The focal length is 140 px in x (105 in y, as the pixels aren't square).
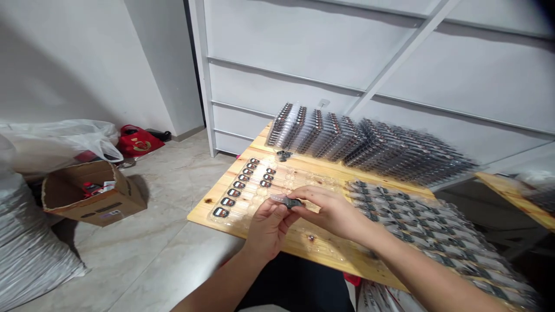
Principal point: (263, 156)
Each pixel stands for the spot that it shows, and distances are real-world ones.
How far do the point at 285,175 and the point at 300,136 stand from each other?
0.216 meters

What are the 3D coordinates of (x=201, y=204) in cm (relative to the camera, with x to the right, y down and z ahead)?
(-16.0, 16.6, 35.7)

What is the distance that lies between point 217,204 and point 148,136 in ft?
4.692

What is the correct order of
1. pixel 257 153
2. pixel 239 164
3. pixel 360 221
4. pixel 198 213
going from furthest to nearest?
pixel 257 153 → pixel 239 164 → pixel 198 213 → pixel 360 221

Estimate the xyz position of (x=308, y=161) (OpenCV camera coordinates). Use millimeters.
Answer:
(185, 31, 578)

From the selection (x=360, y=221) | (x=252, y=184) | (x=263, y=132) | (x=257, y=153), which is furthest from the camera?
(x=263, y=132)

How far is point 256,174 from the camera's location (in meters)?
0.456

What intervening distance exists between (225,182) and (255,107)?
76.9 centimetres

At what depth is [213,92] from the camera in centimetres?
91.4

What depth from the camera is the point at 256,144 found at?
0.623 metres

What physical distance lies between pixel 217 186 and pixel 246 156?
0.607ft

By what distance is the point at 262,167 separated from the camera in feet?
1.611

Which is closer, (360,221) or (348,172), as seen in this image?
(360,221)

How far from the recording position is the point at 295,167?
1.733 ft

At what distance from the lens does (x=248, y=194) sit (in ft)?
1.309

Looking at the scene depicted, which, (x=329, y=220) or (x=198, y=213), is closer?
(x=329, y=220)

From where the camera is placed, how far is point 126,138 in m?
1.201

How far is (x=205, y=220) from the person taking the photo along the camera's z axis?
319 mm

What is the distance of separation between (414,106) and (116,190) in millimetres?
1587

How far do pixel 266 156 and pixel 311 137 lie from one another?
0.658 feet

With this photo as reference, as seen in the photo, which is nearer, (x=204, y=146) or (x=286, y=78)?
(x=286, y=78)

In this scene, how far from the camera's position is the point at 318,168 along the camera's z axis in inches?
21.82

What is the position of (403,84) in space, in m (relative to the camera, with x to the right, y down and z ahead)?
(0.765, -0.524, 0.761)
